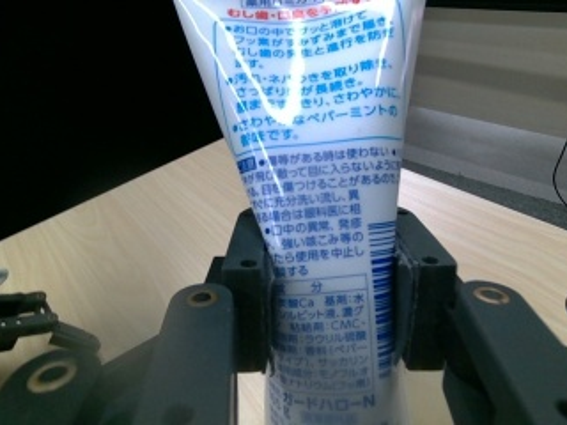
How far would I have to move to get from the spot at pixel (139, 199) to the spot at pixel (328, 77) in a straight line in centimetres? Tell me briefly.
~51.5 centimeters
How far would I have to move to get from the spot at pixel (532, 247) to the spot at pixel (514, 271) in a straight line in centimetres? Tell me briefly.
~4.1 centimeters
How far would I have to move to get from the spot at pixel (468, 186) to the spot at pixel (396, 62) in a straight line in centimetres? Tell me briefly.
~157.8 centimeters
